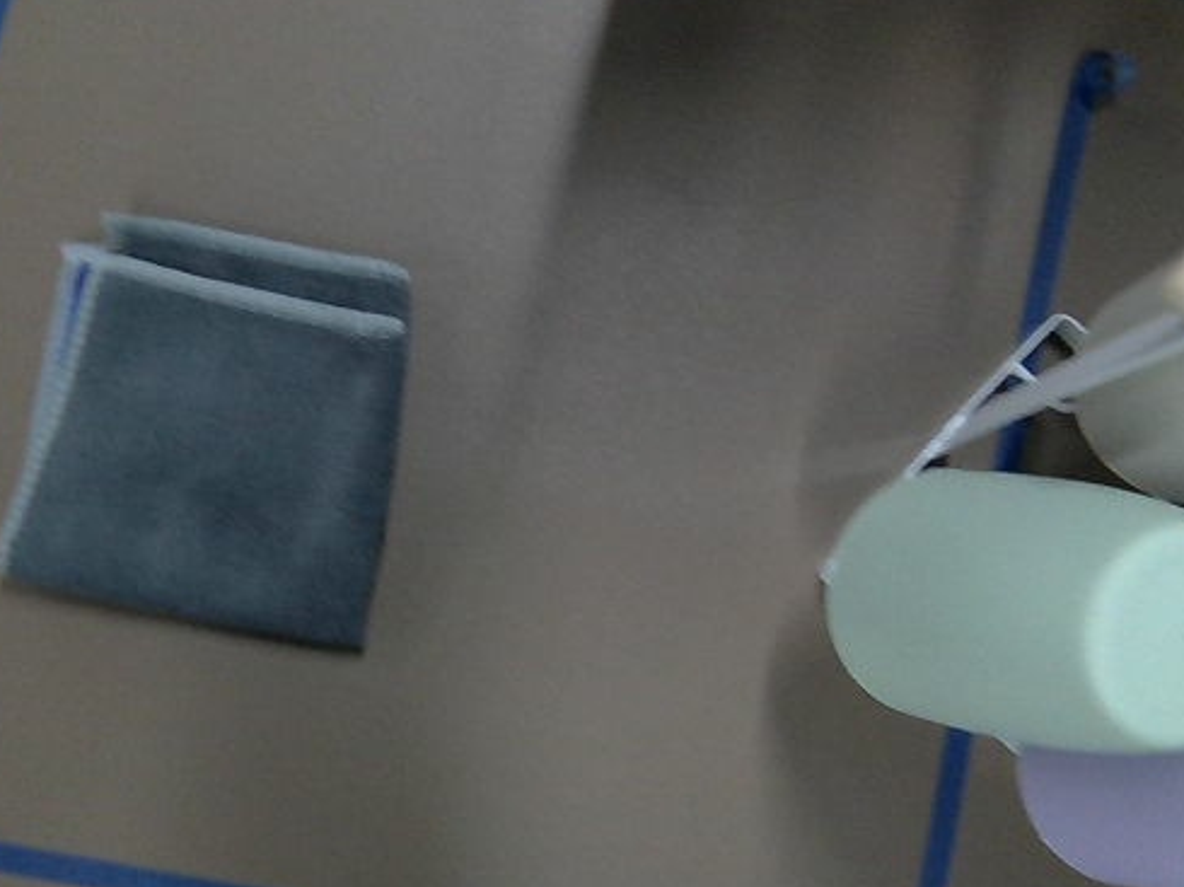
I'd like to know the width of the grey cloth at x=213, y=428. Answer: 12.9cm
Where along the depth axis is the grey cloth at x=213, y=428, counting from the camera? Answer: 38.8cm
